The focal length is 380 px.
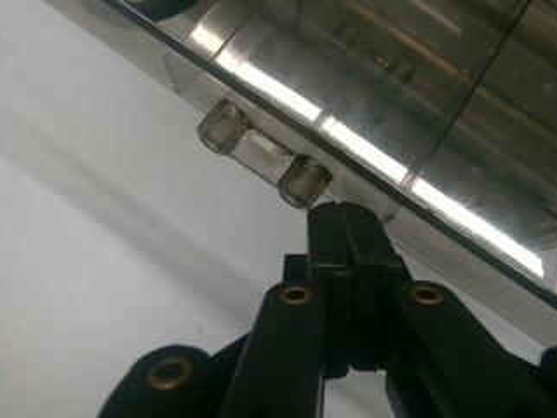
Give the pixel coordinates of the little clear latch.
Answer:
(265, 152)

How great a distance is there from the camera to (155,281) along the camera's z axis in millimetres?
165

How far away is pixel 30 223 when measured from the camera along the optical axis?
0.552 feet

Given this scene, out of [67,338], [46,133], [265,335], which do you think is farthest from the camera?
[46,133]

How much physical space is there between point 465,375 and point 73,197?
6.75 inches

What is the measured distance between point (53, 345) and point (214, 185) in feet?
0.30

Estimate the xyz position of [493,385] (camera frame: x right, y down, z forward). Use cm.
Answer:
(2.9, 2.4, 4.9)

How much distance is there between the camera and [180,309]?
163 millimetres

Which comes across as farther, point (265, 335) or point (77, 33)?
point (77, 33)

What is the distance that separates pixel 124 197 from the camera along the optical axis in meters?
0.17

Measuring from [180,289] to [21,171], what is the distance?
90 millimetres

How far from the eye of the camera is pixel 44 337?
15.6 cm

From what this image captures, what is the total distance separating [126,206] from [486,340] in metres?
0.15

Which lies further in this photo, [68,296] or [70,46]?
[70,46]

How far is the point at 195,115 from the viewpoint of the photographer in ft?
0.62

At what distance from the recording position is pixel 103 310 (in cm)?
16.0

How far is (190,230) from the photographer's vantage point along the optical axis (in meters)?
0.17

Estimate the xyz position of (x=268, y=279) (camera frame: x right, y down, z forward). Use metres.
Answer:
(-0.004, 0.031, 0.169)
